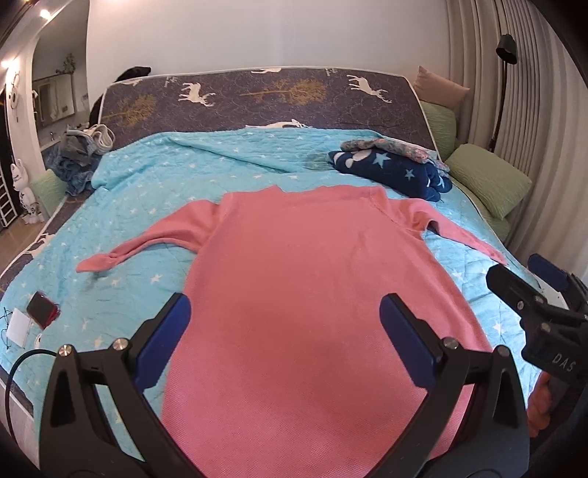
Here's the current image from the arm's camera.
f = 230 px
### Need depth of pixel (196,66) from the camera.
roughly 104.2 cm

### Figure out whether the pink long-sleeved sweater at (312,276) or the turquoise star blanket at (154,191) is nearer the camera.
the pink long-sleeved sweater

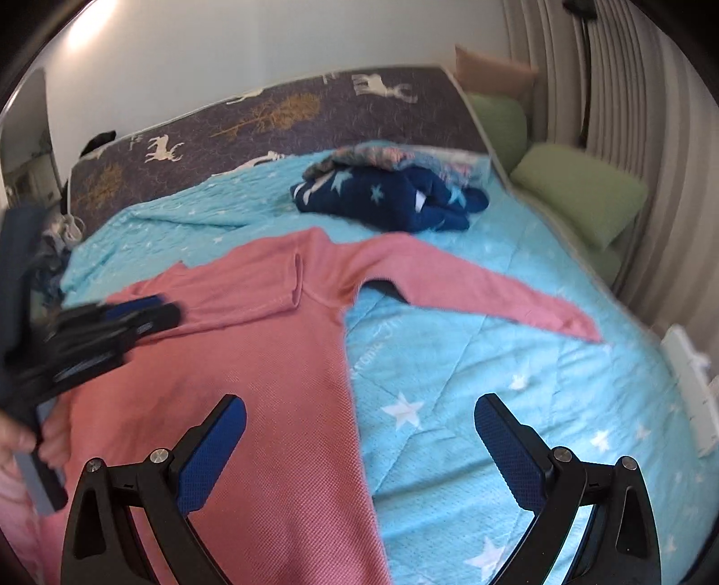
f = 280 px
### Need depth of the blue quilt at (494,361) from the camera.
roughly 21.2 cm

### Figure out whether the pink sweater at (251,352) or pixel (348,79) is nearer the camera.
the pink sweater at (251,352)

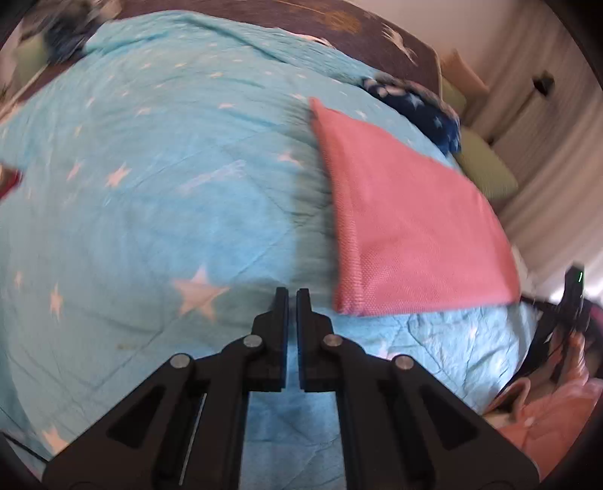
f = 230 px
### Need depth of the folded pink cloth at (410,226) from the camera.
roughly 17.3 cm

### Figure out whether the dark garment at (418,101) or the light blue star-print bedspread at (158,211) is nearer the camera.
the light blue star-print bedspread

